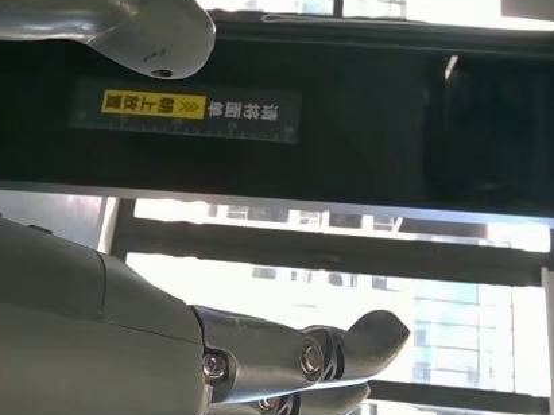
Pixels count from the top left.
Of pixel [166, 148] and pixel [380, 260], which is a longer way from the camera? pixel [380, 260]
Of pixel [306, 232] and pixel [469, 212], which is a longer way from the camera? pixel [306, 232]
Please compute the straight-line distance between pixel [128, 236] and pixel [380, 260]. 0.99m
